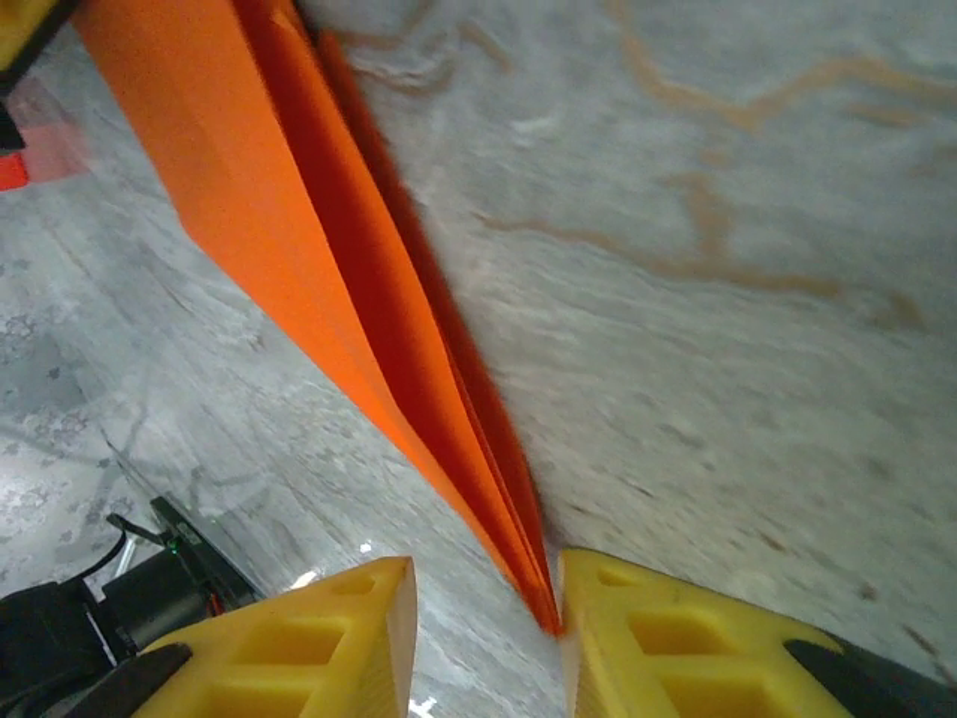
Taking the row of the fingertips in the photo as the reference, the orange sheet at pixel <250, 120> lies above it.
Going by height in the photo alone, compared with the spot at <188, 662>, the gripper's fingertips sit higher.
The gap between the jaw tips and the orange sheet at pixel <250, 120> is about 8.5 cm.
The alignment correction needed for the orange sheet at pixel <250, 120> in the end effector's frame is 3.9 cm left and 6.7 cm up.
